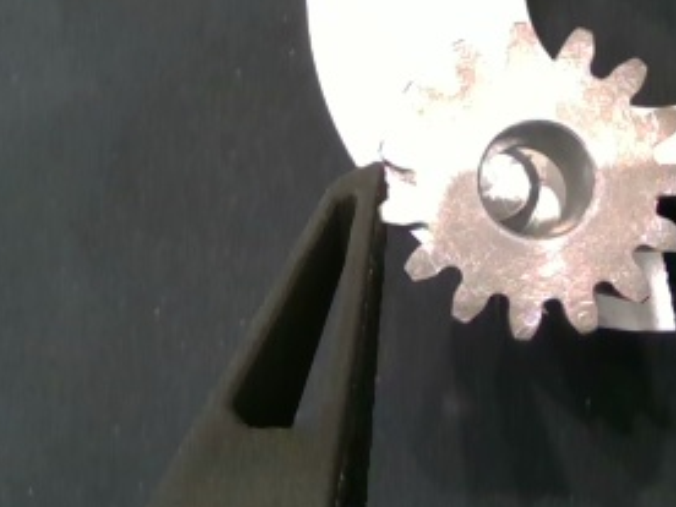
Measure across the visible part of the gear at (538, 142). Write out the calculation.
Real span ≈ 3.7 cm
Opposite edges: (538, 45), (538, 322)
Span in the image = 322 - 45 = 277 px
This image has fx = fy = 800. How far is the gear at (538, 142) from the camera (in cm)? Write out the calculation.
Distance = focal length * real span / span in the image = 800 * 3.7 / 277 = 10.7 cm
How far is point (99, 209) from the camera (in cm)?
17.0
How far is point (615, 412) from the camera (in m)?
0.165
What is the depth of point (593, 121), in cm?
10.7
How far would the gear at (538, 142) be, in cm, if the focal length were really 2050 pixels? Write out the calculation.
Distance = focal length * real span / span in the image = 2050 * 3.7 / 277 = 27.4 cm
